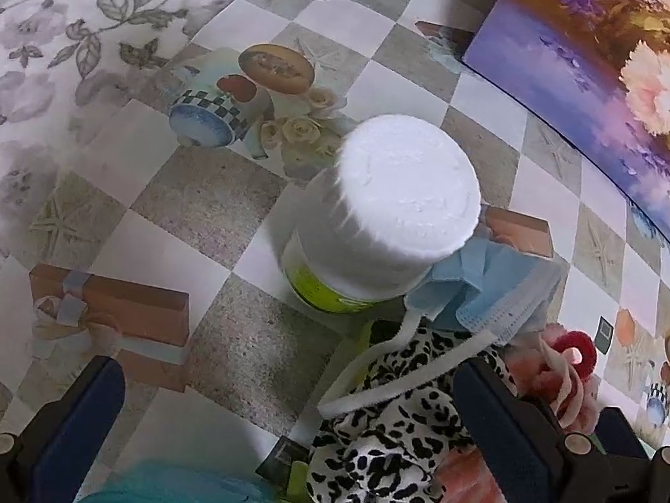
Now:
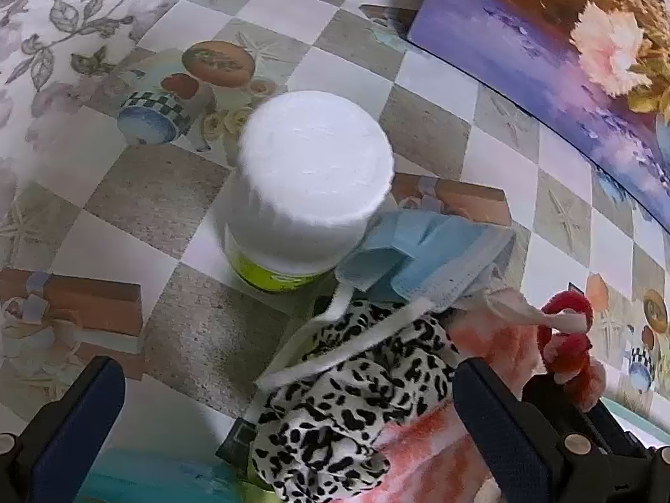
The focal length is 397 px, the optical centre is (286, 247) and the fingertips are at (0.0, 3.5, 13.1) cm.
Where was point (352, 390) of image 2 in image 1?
[419, 418]
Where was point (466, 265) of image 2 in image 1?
[522, 300]
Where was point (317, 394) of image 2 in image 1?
[387, 421]
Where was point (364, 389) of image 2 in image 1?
[430, 417]
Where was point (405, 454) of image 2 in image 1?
[455, 480]
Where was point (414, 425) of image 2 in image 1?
[469, 453]
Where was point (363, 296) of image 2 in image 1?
[428, 324]
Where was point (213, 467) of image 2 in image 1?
[256, 485]
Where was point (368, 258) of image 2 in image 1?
[437, 287]
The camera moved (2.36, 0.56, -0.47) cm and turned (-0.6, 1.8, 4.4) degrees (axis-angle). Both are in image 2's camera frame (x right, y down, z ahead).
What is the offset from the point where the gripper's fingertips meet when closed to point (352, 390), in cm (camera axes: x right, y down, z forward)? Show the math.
Match in image 1: (419, 418)
Lens distortion: too large to triangulate
Depth ≈ 13.3 cm
Right of the camera ≈ 2.4 cm
Down from the camera ≈ 5.1 cm
Offset = (right, down, depth) - fingertips = (2.4, 5.1, 13.3) - (0.0, 3.5, 13.1) = (2.4, 1.6, 0.2) cm
Would closing now pinch that exact spot? maybe
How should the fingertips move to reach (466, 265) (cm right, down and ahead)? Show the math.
Match in image 1: (522, 300)
Lens distortion: too large to triangulate
Depth ≈ 16.2 cm
Right of the camera ≈ 8.0 cm
Down from the camera ≈ 0.8 cm
Offset = (right, down, depth) - fingertips = (8.0, 0.8, 16.2) - (0.0, 3.5, 13.1) = (8.0, -2.7, 3.1) cm
Would closing now pinch that exact spot? no
